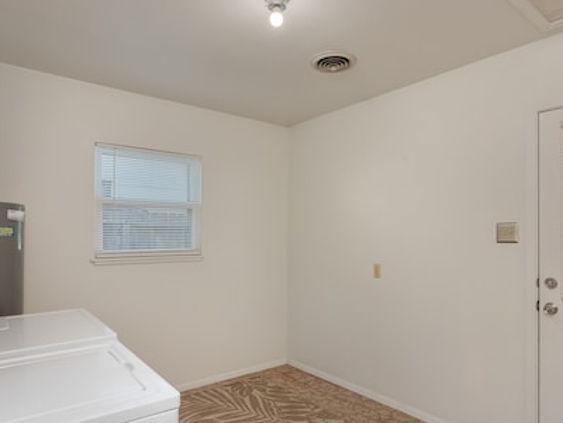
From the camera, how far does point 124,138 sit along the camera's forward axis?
322cm

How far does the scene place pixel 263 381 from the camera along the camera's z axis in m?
3.54

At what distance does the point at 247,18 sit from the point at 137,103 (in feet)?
4.95

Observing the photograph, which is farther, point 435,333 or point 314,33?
point 435,333

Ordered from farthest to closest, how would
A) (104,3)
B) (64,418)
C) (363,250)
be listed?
(363,250) → (104,3) → (64,418)

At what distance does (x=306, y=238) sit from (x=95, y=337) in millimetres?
2484

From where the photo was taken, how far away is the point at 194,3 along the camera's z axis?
6.68 feet

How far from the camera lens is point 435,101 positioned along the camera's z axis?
2.84 metres

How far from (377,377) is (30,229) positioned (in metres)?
2.81

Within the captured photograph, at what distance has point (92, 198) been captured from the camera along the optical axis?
3056 mm

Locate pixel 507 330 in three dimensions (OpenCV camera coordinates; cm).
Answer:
(139, 74, 236)

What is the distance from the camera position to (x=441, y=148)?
2792 millimetres

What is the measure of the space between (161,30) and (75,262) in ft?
5.74

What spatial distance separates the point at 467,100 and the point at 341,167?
3.99 feet

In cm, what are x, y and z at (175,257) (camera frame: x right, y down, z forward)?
(-90, 41, 340)

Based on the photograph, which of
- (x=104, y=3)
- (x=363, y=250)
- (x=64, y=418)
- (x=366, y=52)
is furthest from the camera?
(x=363, y=250)

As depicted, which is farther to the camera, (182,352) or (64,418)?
(182,352)

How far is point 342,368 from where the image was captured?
344 cm

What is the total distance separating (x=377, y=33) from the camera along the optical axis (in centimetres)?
227

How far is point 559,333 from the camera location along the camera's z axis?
215cm

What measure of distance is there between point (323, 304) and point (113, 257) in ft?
6.10

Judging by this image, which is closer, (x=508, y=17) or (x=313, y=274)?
(x=508, y=17)

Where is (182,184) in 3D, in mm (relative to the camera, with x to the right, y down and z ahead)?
(-857, -220, 3515)
